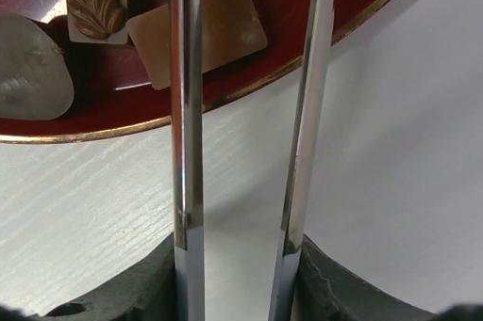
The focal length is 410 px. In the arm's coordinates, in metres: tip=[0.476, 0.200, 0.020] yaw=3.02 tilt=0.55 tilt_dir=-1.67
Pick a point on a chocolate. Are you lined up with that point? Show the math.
Chocolate: pixel (233, 34)
Where the gripper would land: (237, 221)
Error right in the picture ≈ 0.000 m
Error up in the picture ≈ 0.067 m
Picture right, in the arm's axes = (cos(yaw), sin(yaw)) = (cos(3.02), sin(3.02)) = (-0.993, 0.121)
Picture up, in the arm's axes = (-sin(yaw), cos(yaw)) = (-0.121, -0.993)
Move = error right × picture right + error up × picture up = 0.000 × (-0.993, 0.121) + 0.067 × (-0.121, -0.993) = (-0.008, -0.067) m
Goal = tip + move = (0.476, 0.200) + (-0.008, -0.067) = (0.468, 0.133) m
Length of the move = √((-0.008)² + (-0.067)²) = 0.067 m
Lined up (within 0.02 m)? 0.067 ≥ 0.02, so no
